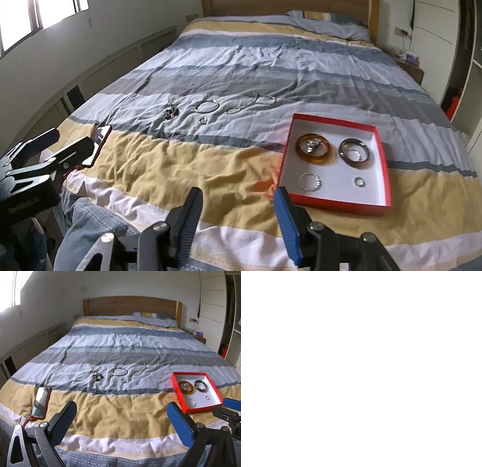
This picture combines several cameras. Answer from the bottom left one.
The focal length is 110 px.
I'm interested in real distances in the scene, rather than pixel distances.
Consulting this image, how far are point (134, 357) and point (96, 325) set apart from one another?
3.401 feet

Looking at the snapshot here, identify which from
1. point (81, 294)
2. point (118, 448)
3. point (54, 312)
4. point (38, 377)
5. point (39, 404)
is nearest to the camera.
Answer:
point (118, 448)

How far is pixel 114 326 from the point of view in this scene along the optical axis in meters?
1.350

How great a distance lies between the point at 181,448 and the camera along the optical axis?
0.191 metres

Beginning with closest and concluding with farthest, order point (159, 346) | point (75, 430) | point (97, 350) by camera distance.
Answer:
point (75, 430) < point (97, 350) < point (159, 346)

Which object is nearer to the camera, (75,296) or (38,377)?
(38,377)

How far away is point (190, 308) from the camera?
1.544m

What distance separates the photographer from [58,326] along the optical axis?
164.9 centimetres

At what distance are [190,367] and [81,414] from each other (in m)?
0.593

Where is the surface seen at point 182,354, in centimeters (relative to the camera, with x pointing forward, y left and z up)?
(66.9, -45.0, 10.9)

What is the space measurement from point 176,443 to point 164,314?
6.357 feet

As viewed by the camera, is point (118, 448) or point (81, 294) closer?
point (118, 448)

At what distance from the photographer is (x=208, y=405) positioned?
305 mm

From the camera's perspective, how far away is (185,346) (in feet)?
2.681

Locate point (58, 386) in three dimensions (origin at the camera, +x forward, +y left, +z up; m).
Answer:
(0.407, 0.273, -0.077)

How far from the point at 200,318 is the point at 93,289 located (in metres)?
2.210

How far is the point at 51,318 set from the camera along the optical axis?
1394mm

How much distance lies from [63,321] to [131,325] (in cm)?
142.1

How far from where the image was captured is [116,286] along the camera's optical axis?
4.895ft

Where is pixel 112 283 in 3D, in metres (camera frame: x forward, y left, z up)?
(1.459, 0.147, 1.555)

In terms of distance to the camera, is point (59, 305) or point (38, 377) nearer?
point (38, 377)

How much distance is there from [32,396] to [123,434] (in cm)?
42.2

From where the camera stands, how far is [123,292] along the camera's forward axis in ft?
5.111
